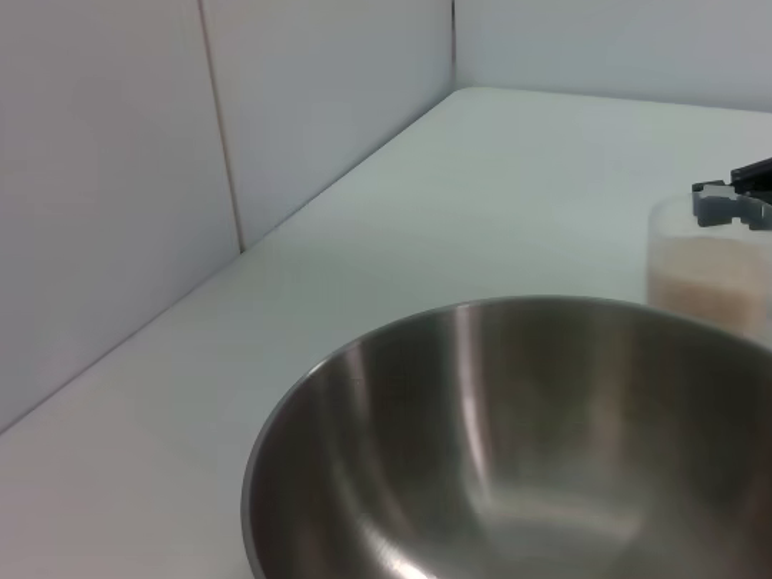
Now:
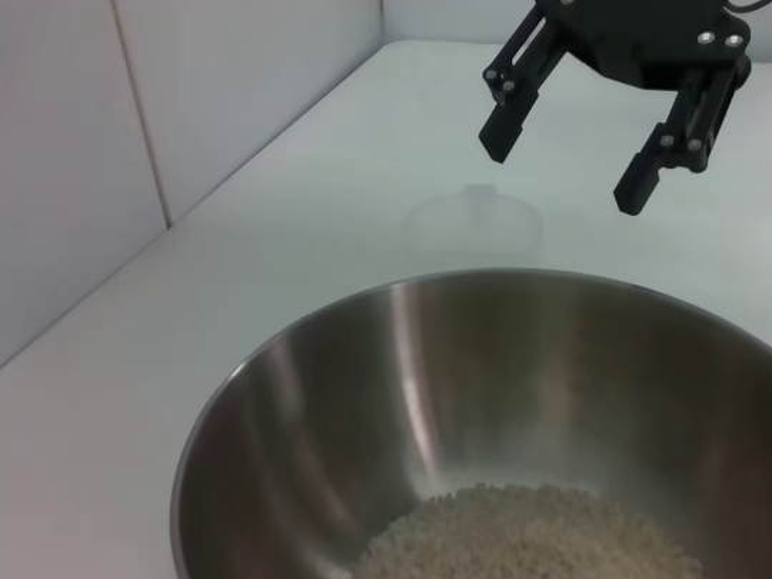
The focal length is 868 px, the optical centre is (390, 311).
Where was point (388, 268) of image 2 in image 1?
[450, 297]
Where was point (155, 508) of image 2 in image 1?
[223, 502]
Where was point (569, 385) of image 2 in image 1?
[621, 413]
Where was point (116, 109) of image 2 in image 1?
[208, 135]
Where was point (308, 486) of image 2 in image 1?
[368, 488]
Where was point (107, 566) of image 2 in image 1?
[178, 551]
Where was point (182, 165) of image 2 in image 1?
[262, 191]
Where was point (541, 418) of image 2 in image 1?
[592, 443]
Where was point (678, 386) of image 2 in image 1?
[727, 419]
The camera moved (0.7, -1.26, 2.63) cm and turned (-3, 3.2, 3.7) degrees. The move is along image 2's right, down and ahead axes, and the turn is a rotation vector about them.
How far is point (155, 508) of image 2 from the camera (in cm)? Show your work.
Match in image 1: (223, 502)
Lens distortion: small
With the camera's turn undone = (223, 502) rotated by (3, -3.2, -3.7) degrees = (185, 469)
Parallax in y = 469 - 508 = -39 px
Pixels from centre = 469 - 311 = 158 px
Depth = (focal length * move down - pixels from centre * move ahead) / parallax = (868 * (-1.26) - 158 * 2.63) / (-39) = (-1093.68 - 415.54) / (-39) = -1509.22 / (-39) = 38.7 cm
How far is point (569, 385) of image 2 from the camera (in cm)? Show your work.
Match in image 1: (621, 413)
Lens distortion: small
With the camera's turn undone = (621, 413) rotated by (3, -3.2, -3.7) degrees = (573, 353)
Parallax in y = 353 - 385 = -32 px
Pixels from centre = 353 - 311 = 42 px
Depth = (focal length * move down - pixels from centre * move ahead) / parallax = (868 * (-1.26) - 42 * 2.63) / (-32) = (-1093.68 - 110.46) / (-32) = -1204.14 / (-32) = 37.6 cm
